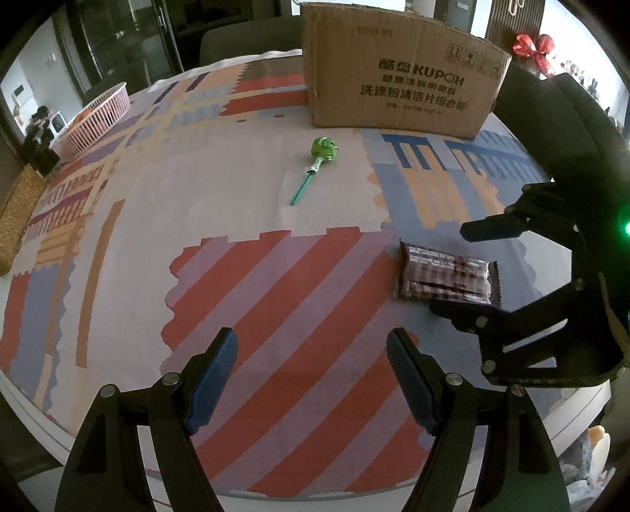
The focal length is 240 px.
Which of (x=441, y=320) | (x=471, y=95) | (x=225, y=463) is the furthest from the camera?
(x=471, y=95)

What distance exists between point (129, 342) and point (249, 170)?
18.9 cm

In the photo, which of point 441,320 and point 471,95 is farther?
point 471,95

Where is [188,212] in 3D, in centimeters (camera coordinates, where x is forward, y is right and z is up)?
(19.8, -11.4, 5.1)

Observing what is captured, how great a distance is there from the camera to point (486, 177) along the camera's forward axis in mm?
215

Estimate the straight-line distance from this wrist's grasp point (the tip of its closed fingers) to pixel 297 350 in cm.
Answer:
2.5

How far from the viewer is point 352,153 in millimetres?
224

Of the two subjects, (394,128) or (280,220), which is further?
(394,128)

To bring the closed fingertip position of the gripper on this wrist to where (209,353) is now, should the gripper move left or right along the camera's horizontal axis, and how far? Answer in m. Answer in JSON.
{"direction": "left", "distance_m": 0.042}

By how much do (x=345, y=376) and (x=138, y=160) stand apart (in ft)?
1.182

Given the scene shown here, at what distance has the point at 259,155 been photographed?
22.7cm

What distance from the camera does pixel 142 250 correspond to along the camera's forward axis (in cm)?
18.2

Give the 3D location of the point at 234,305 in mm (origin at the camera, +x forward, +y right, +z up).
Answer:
(159, -53, -26)

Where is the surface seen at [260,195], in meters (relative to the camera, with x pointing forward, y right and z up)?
(0.202, -0.045, 0.064)

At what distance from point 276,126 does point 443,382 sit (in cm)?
29.2

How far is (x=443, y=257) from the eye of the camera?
0.162 m

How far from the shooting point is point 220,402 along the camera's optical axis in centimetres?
13.0

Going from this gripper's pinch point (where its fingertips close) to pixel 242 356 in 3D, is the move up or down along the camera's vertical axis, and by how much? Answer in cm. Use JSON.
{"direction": "down", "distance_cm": 2.2}

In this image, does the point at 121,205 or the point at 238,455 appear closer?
the point at 238,455

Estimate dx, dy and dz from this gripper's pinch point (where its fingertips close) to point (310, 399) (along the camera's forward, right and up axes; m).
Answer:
(0.001, -0.001, -0.045)

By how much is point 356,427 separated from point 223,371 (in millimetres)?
90

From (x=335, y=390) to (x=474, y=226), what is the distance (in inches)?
6.00

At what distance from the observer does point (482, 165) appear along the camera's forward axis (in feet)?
0.736

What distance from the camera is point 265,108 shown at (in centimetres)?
27.7

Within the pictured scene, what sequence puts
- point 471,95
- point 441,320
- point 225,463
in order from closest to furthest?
point 225,463 → point 441,320 → point 471,95

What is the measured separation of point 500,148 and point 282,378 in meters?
0.403

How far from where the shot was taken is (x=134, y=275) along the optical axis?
0.562 ft
